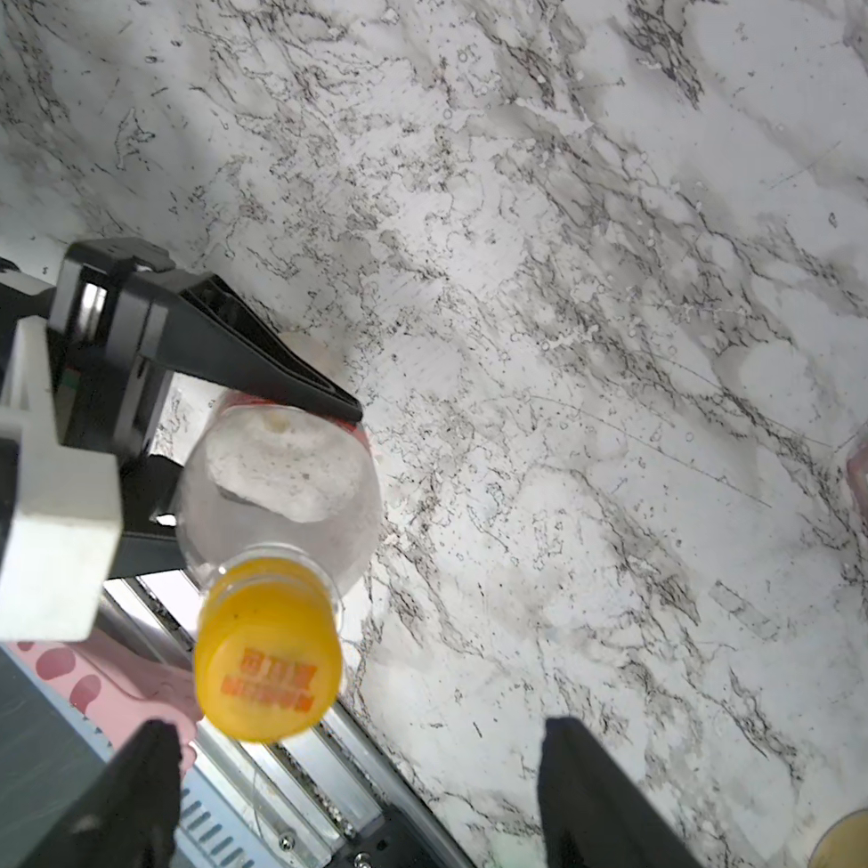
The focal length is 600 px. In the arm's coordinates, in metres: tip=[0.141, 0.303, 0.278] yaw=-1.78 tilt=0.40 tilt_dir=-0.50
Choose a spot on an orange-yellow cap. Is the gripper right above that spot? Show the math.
Orange-yellow cap: pixel (269, 653)
Spot straight below the gripper: (357, 674)
Offset right in the picture ≈ -0.018 m
Offset up in the picture ≈ 0.006 m
Picture right, in the arm's axes = (cos(yaw), sin(yaw)) = (cos(-1.78), sin(-1.78)) = (-0.208, -0.978)
Picture up, in the arm's axes = (-sin(yaw), cos(yaw)) = (0.978, -0.208)
Move = offset right · picture right + offset up · picture up = -0.018 · (-0.208, -0.978) + 0.006 · (0.978, -0.208) = (0.010, 0.016) m
Target = tip + move = (0.141, 0.303) + (0.010, 0.016) = (0.151, 0.319) m
Length of the move = √(0.010² + 0.016²) = 0.019 m
Lined up (within 0.02 m)? 0.019 < 0.02, so yes
